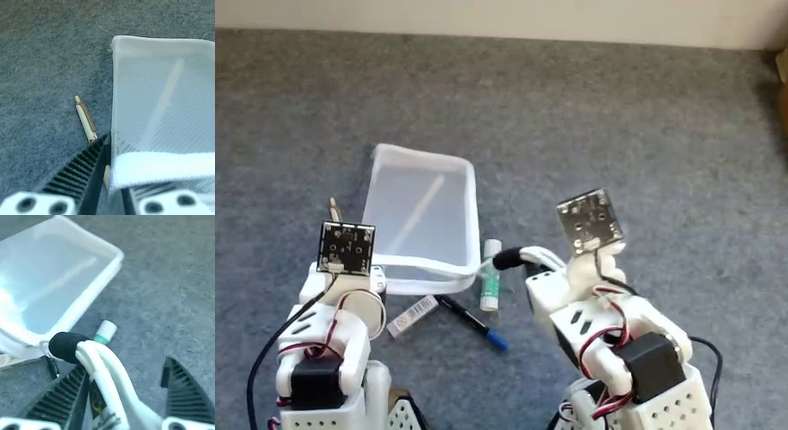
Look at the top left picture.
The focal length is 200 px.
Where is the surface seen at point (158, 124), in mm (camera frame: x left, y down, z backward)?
(-56, 19, -218)

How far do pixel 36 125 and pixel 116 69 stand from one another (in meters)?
0.124

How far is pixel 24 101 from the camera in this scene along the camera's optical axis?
28.0 centimetres

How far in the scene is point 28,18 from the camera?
384 millimetres

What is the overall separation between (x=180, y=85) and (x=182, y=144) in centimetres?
7.7

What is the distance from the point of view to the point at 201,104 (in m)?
0.223

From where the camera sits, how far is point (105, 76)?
10.70 inches

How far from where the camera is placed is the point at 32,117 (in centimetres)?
26.4

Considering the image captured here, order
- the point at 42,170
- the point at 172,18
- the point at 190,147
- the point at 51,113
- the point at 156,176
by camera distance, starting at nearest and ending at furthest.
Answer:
1. the point at 156,176
2. the point at 190,147
3. the point at 42,170
4. the point at 51,113
5. the point at 172,18

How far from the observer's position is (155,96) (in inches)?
9.40

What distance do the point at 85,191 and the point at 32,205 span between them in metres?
0.020

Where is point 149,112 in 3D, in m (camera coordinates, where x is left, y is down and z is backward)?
(-0.048, 0.006, -0.228)

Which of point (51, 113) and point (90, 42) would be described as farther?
point (90, 42)

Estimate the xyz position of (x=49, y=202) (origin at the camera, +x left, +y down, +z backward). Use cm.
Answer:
(2.0, 3.4, -7.3)

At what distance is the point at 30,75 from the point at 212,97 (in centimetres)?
24.7

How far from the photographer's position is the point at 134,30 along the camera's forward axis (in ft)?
1.006

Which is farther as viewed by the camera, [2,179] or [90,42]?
[90,42]

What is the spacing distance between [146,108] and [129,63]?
0.072 meters

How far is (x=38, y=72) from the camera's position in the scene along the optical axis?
30.4cm

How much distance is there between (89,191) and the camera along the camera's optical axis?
0.286ft

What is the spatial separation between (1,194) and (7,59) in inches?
8.26

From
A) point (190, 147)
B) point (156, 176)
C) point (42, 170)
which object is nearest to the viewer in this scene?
point (156, 176)

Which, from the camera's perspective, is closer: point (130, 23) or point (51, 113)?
point (51, 113)
